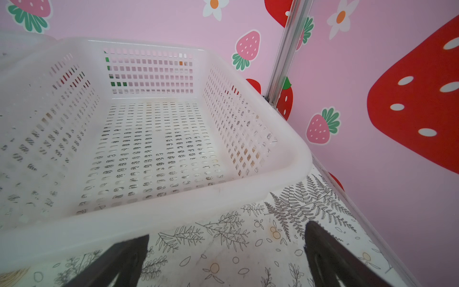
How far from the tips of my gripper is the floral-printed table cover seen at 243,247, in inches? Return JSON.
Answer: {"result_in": 4.0}
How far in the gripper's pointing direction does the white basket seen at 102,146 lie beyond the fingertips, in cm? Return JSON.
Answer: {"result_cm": 15.2}
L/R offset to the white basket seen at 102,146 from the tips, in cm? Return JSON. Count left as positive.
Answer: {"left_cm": 18.4}
